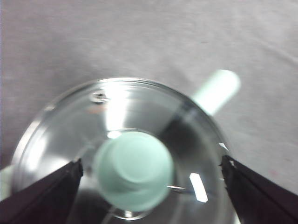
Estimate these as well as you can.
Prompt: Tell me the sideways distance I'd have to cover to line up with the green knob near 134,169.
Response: Probably 0.011 m left.

